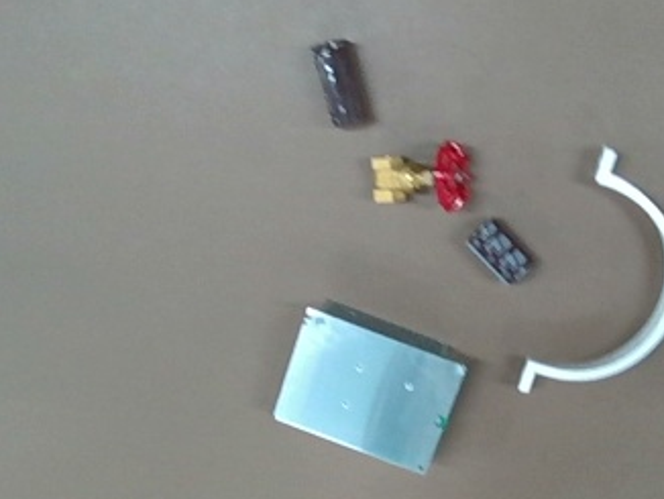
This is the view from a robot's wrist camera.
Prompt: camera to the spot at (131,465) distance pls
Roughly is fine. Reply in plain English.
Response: The spot at (131,465) sits 72cm from the camera.

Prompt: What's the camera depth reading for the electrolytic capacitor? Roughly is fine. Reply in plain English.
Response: The distance between the lens and the electrolytic capacitor is 59cm.

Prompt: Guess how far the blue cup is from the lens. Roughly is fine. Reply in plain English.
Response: There isn't a blue cup in this view.

